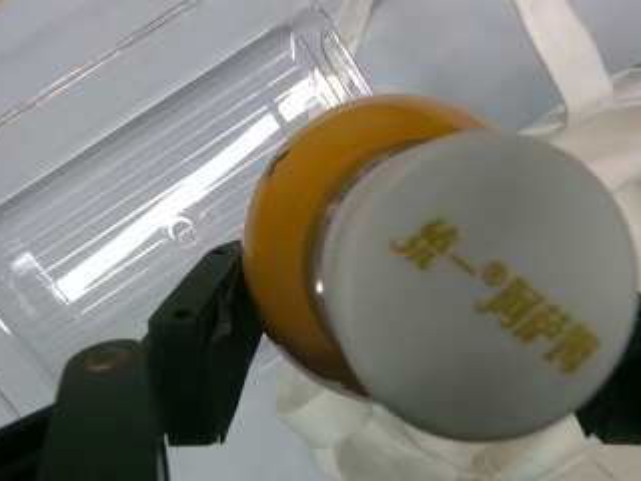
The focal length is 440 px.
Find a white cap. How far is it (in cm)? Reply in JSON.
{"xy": [479, 273], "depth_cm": 4.9}
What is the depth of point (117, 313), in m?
0.27
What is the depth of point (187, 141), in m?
0.26
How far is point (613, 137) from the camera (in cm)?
23.2
